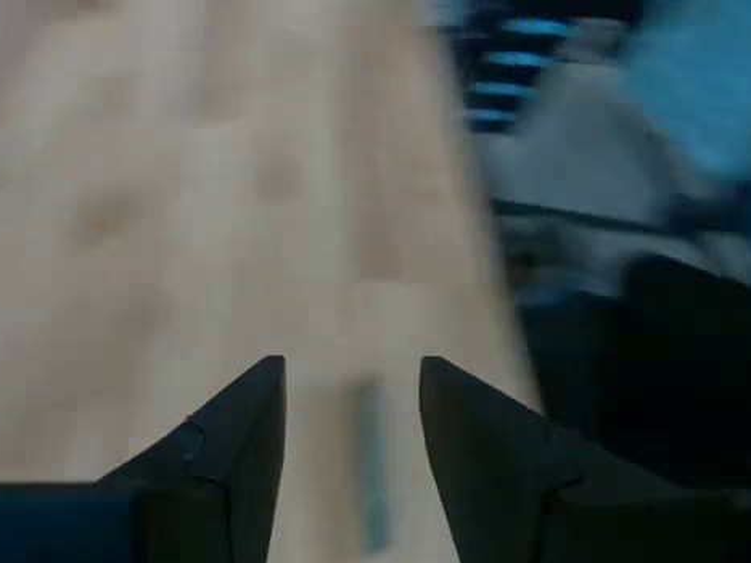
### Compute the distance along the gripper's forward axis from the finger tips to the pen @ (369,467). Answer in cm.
I'd say 12 centimetres.

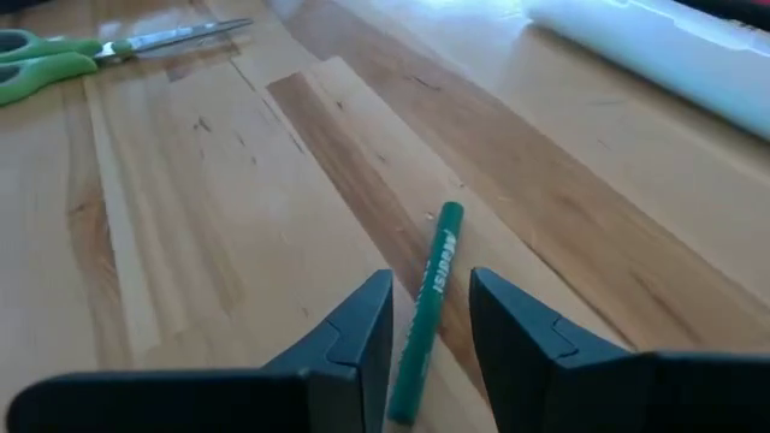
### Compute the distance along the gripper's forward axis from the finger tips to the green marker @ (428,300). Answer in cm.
I'd say 1 centimetre.

